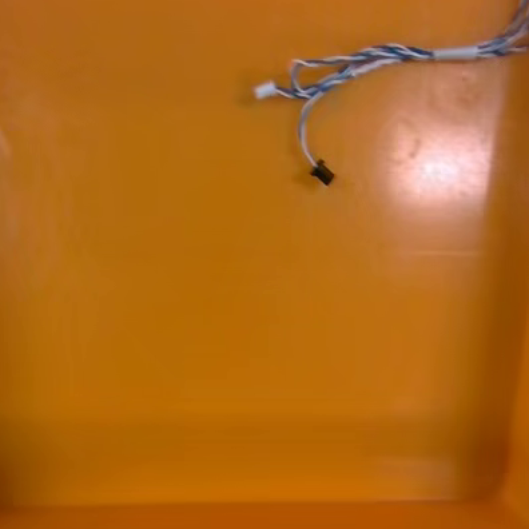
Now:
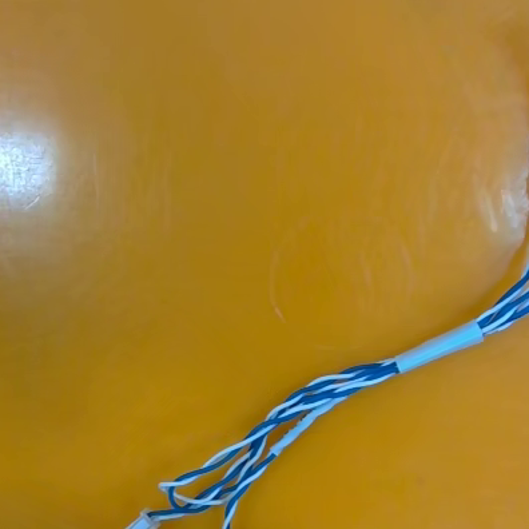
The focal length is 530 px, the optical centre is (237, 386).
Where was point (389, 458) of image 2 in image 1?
[273, 337]
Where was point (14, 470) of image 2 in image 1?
[73, 377]
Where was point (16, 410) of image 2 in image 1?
[72, 342]
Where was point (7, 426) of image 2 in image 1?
[67, 353]
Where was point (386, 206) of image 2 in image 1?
[251, 211]
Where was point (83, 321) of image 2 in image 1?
[105, 287]
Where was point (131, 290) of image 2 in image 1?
[129, 268]
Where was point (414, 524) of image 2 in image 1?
[291, 369]
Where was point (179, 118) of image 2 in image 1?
[143, 178]
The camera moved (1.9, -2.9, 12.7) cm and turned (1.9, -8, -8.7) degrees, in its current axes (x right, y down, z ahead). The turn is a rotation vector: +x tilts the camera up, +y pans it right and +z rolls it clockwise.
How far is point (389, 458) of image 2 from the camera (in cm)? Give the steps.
Match in image 1: (273, 337)
Lens distortion: small
With the camera's turn undone = (273, 337) rotated by (-1.9, 8, 8.7) degrees = (354, 366)
Disparity in y = 366 - 458 = -92 px
Pixels from centre = 366 - 386 = -20 px
Depth = (focal length * move down - pixels from centre * move ahead) / disparity = (530 * (-2.9) - (-20) * 12.7) / (-92) = (-1537 - (-254)) / (-92) = -1283 / (-92) = 13.9 cm
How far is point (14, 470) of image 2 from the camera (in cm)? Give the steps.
Match in image 1: (73, 377)
Lens distortion: small
With the camera's turn undone = (73, 377) rotated by (-1.9, 8, 8.7) degrees = (153, 376)
Disparity in x = 153 - 14 = 139 px
Pixels from centre = 153 - 237 = -84 px
Depth = (focal length * move right - pixels from centre * move ahead) / disparity = (530 * 1.9 - (-84) * 12.7) / 139 = (1007 - (-1066.8)) / 139 = 2073.8 / 139 = 14.9 cm
